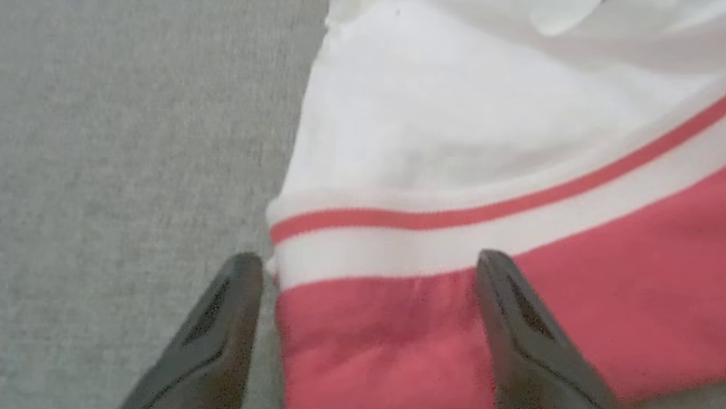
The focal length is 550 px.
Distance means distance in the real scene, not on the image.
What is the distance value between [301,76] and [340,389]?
3.84 inches

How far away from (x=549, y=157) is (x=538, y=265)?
2.8 cm

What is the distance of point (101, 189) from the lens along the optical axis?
0.431ft

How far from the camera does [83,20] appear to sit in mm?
186

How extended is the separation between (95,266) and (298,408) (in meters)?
0.058

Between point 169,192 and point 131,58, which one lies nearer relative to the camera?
point 169,192

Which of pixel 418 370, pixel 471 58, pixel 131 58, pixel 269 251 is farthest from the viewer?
pixel 131 58

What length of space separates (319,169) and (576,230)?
0.179ft

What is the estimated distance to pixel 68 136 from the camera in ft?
0.475

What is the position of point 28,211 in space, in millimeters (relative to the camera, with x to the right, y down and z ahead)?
(-79, 2, 128)

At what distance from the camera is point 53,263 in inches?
4.64

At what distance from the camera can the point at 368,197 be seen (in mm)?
111

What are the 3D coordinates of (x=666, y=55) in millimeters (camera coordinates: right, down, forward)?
(73, -36, 132)

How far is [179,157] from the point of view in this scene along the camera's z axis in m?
0.138

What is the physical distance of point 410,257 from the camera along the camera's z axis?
0.106 metres

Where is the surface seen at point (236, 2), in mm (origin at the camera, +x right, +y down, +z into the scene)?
(-43, -70, 191)

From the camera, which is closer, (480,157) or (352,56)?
(480,157)

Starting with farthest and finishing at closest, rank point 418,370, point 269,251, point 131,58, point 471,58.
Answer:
1. point 131,58
2. point 471,58
3. point 269,251
4. point 418,370

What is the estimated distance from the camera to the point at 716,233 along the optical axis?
10.4 centimetres

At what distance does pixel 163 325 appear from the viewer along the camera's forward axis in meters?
0.108

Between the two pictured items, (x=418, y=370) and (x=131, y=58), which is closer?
(x=418, y=370)

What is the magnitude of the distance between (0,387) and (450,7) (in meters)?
0.139
